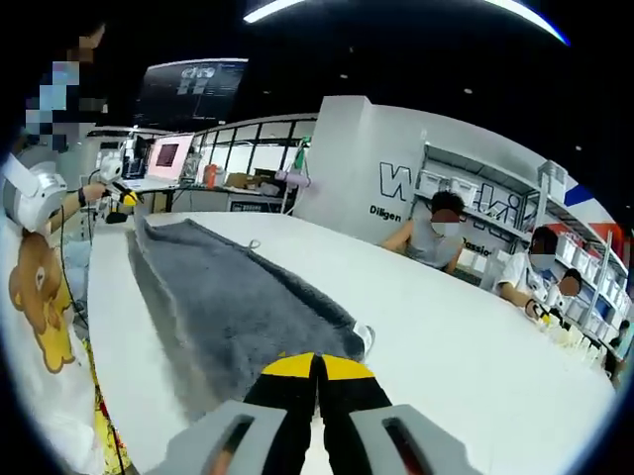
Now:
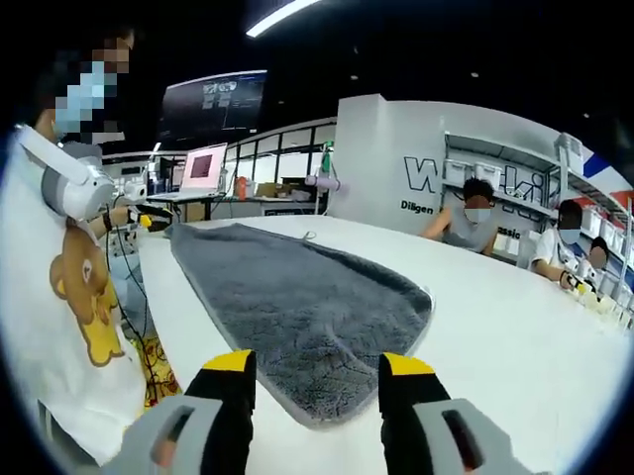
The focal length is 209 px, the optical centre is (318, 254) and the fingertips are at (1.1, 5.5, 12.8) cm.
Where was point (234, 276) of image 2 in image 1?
[172, 287]
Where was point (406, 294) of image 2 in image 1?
[341, 329]
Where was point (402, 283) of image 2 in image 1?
[339, 316]
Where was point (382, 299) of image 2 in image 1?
[314, 332]
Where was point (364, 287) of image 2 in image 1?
[297, 315]
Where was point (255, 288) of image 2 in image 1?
[187, 304]
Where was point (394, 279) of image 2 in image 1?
[331, 310]
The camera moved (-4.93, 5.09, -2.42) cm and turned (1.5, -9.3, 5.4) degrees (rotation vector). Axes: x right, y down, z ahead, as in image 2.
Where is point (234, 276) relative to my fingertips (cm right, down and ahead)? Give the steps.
In image 1: (172, 287)
Lens distortion: too large to triangulate
Depth ≈ 34.3 cm
Right of the camera ≈ -14.8 cm
Down from the camera ≈ 3.8 cm
Offset = (right, down, depth) - fingertips = (-14.8, 3.8, 34.3) - (1.1, 5.5, 12.8) = (-15.9, -1.7, 21.5) cm
Between the fingers? no
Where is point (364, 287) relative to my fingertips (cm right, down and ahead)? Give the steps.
In image 1: (297, 315)
Lens distortion: small
Corrected for the turn = (297, 315) rotated by (-1.5, 9.3, -5.4) degrees = (337, 321)
Shift in y = 321 - 287 = 34 px
Pixels from centre = 321 - 254 = 67 px
Depth = (focal length * move down - pixels from centre * move ahead) / shift = (209 * 5.09 - 67 * (-2.42)) / 34 = (1063.81 - (-162.14)) / 34 = 1225.95 / 34 = 36.1 cm
Right of the camera = (x - centre x) * depth / focal length = (364 - 318) * 36.1 / 209 = 7.9 cm
Down from the camera = (y - centre y) * depth / focal length = (287 - 254) * 36.1 / 209 = 5.7 cm
Offset = (right, down, depth) - fingertips = (7.9, 5.7, 36.1) - (1.1, 5.5, 12.8) = (6.8, 0.2, 23.3) cm
Between the fingers? no
